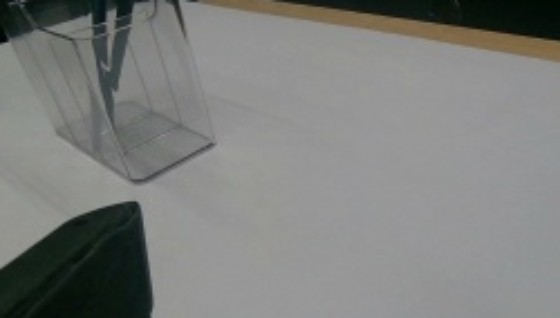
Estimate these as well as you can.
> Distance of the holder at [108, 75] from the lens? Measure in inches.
roughly 10.5in
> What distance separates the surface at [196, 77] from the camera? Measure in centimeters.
roughly 30.1cm
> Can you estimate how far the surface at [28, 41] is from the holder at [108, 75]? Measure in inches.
roughly 3.1in
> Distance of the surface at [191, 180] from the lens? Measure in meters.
roughly 0.294m
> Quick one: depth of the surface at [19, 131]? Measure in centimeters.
roughly 39.3cm
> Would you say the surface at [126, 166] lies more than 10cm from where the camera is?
yes
